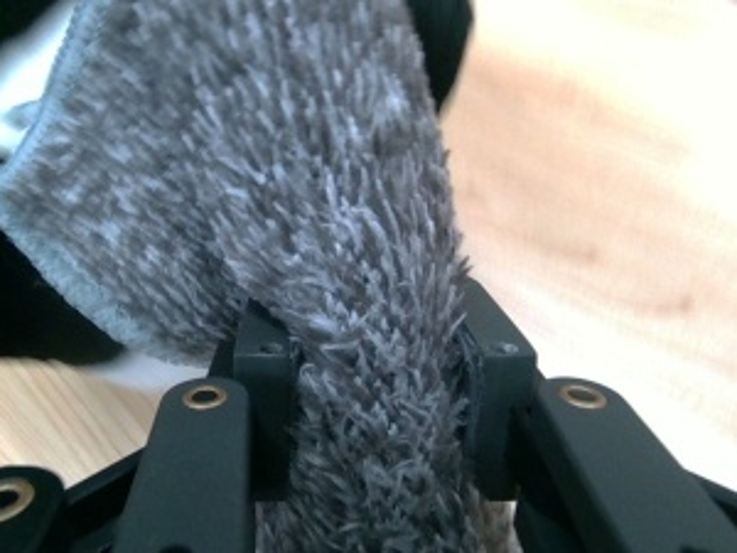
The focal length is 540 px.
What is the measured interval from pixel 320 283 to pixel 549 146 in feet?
0.570

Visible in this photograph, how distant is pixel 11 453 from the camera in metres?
0.197

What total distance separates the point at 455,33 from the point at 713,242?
0.130 metres

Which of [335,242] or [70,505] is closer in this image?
[70,505]

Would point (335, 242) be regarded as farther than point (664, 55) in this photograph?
No

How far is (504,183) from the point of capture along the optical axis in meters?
0.220

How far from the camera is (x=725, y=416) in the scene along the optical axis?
17.4cm

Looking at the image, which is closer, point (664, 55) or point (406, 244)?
point (406, 244)

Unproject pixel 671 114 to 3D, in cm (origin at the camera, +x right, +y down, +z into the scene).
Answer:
(11.9, -6.4, 22.3)

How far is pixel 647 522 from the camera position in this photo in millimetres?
52

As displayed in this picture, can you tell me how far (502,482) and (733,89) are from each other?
21.7 cm

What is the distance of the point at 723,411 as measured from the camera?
6.89 inches

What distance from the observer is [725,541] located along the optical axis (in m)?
0.051

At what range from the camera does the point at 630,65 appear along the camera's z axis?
0.776ft

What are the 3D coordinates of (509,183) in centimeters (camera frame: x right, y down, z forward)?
(5.6, -3.7, 22.0)

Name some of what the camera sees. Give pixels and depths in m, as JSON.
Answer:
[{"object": "bunched grey fuzzy cloth", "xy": [340, 291], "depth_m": 0.079}]

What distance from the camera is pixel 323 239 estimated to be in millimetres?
80

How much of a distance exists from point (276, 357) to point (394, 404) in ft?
0.059
